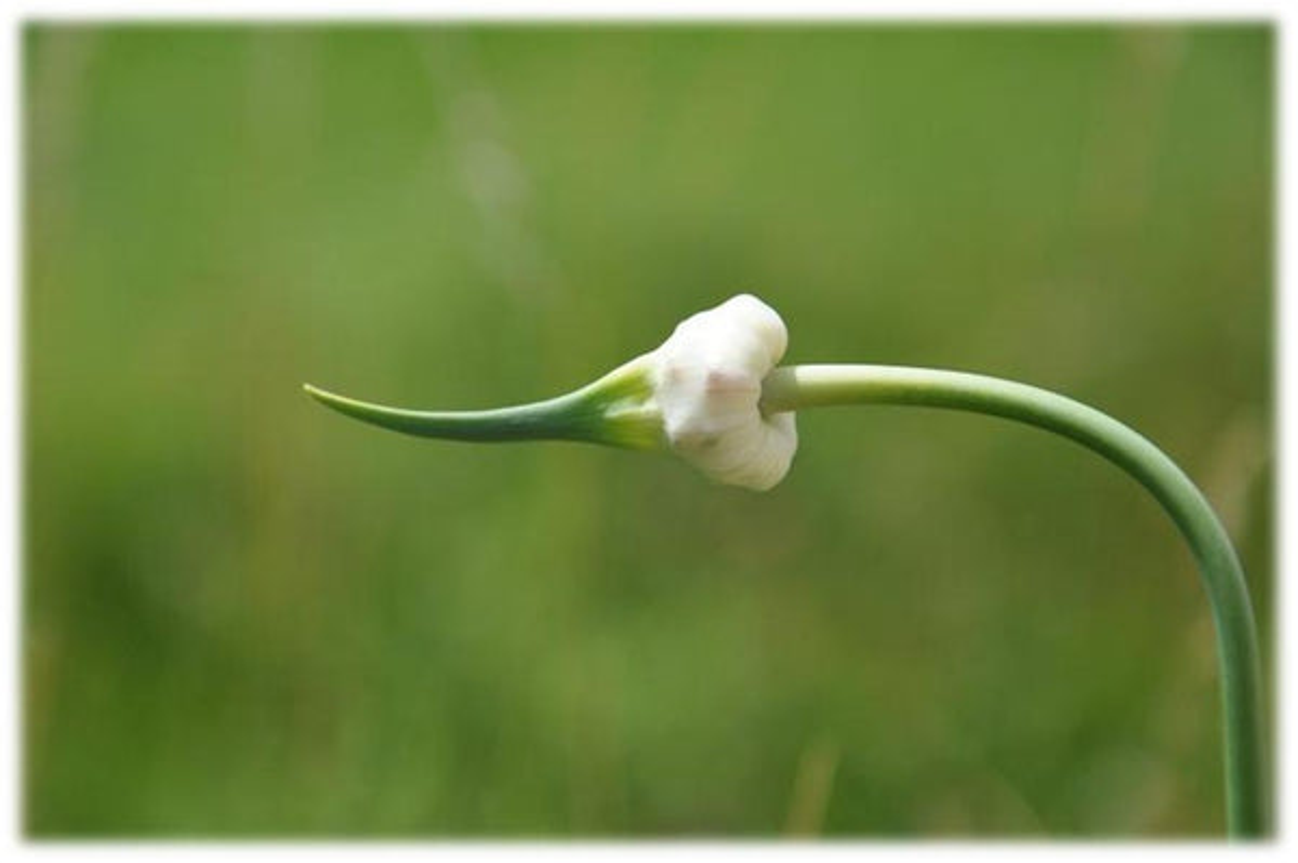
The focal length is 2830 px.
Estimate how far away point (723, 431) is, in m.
0.411
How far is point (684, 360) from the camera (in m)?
0.415
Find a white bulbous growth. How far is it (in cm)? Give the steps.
Pixel: (725, 394)
Endpoints: (712, 310), (740, 485)
Size in the image = √((740 - 712)² + (485 - 310)²) = 177 px
Physical size ≈ 2.6 cm
Depth = focal length × physical size / size in the image = 2830 × 2.6 / 177 = 41.6 cm
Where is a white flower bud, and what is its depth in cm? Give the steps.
Pixel: (647, 403)
Endpoints: (310, 394), (790, 416)
Size in the image = √((790 - 310)² + (416 - 394)²) = 481 px
Physical size ≈ 7.0 cm
Depth = focal length × physical size / size in the image = 2830 × 7.0 / 481 = 41.2 cm
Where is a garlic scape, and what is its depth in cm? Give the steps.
Pixel: (762, 437)
Endpoints: (308, 392), (1249, 600)
Size in the image = √((1249 - 308)² + (600 - 392)²) = 964 px
Physical size ≈ 14.0 cm
Depth = focal length × physical size / size in the image = 2830 × 14.0 / 964 = 41.1 cm
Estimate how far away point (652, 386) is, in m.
0.417
